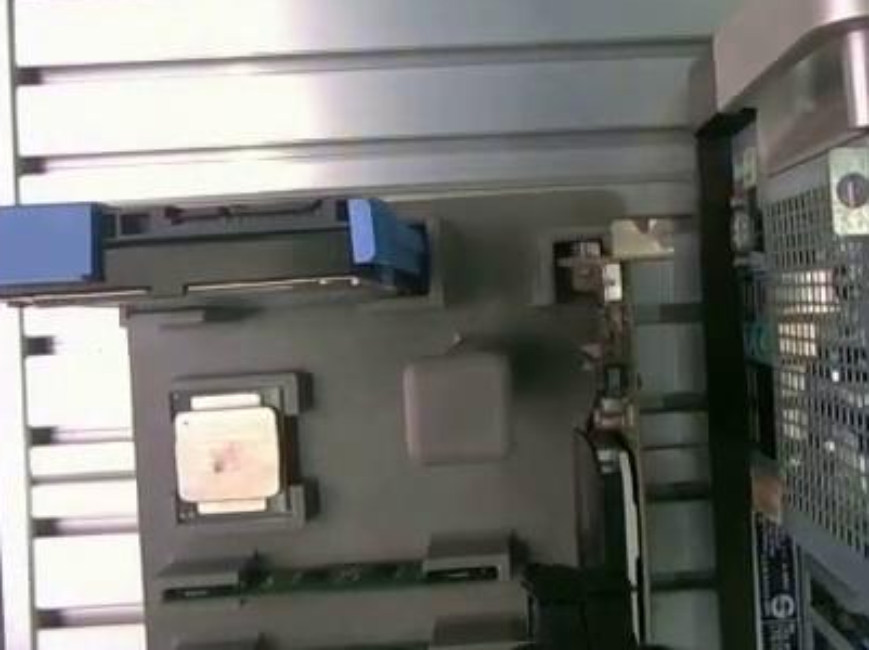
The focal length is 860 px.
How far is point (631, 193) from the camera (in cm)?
38.2
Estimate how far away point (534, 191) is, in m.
0.376
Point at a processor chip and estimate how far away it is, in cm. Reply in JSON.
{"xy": [224, 447], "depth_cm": 35.3}
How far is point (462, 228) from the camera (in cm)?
37.2
